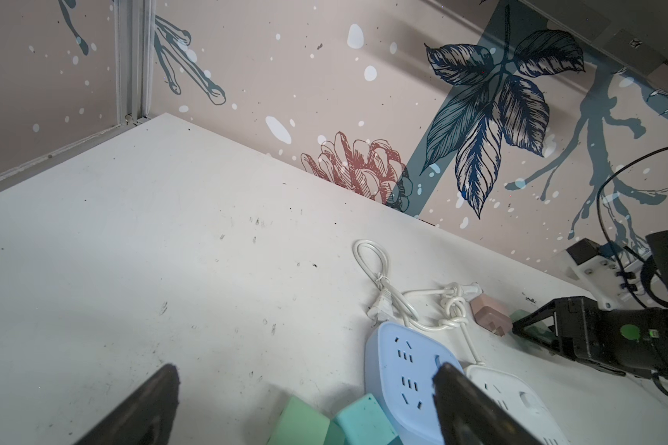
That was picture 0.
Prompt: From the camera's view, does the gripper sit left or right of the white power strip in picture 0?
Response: left

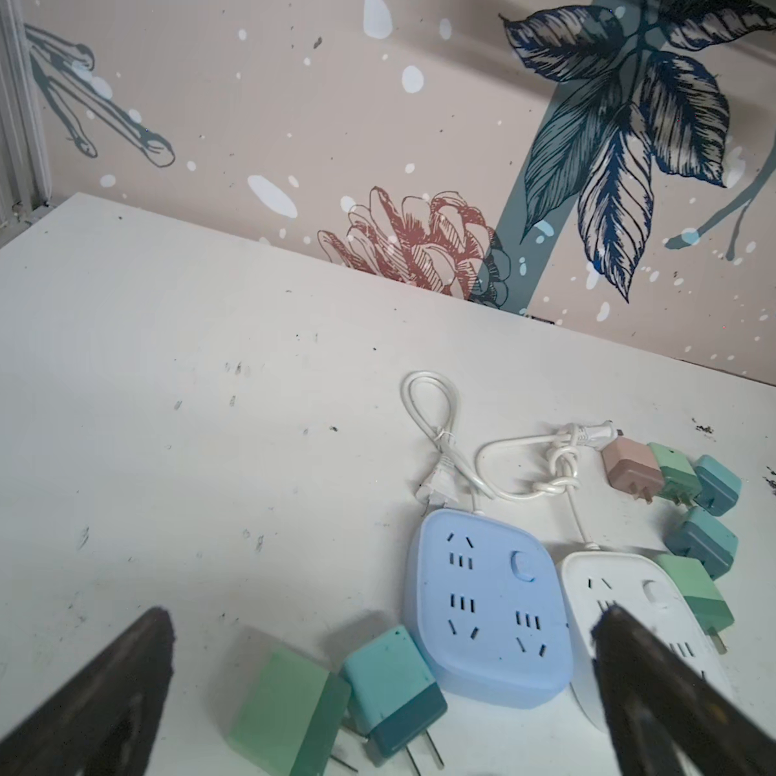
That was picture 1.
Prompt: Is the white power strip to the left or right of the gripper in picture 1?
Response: right

